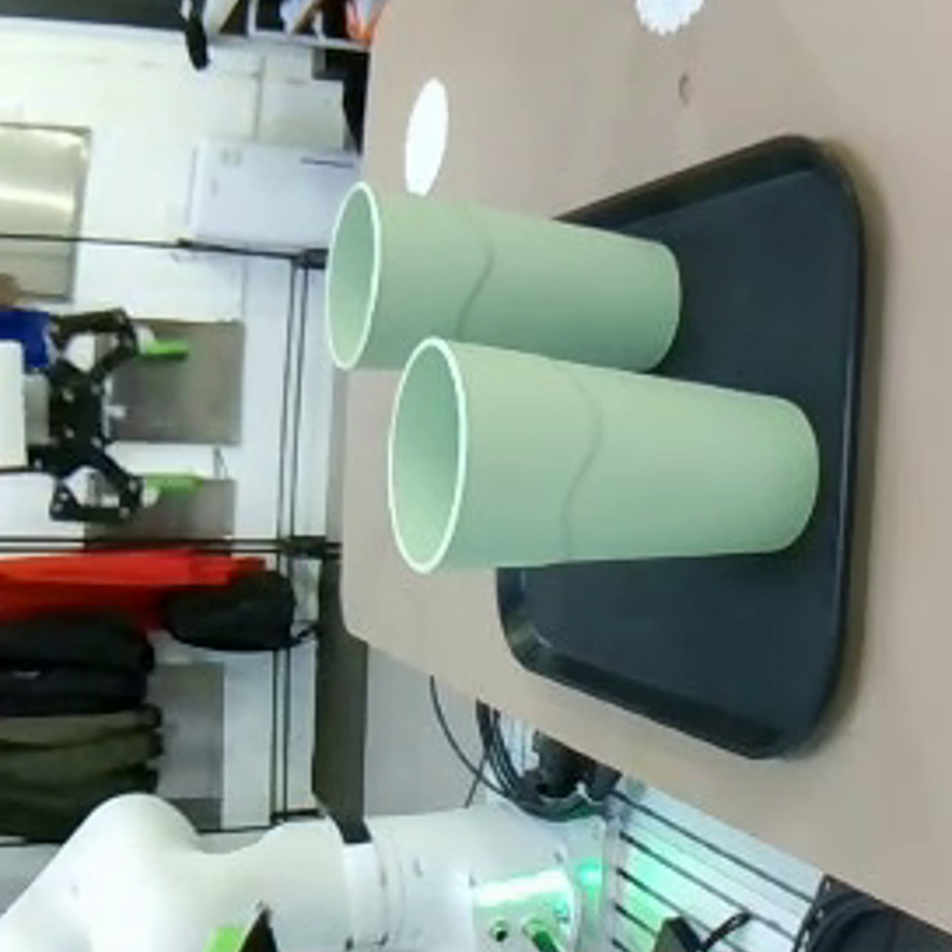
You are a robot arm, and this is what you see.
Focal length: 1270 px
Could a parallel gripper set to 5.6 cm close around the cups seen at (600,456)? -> no
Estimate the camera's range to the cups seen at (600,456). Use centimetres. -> I'd estimate 45.7 cm.
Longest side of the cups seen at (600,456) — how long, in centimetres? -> It's 17.4 cm long.
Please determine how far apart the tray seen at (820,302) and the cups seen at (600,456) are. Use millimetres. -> It's about 125 mm.
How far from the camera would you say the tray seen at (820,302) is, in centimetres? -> I'd say 50.7 cm.
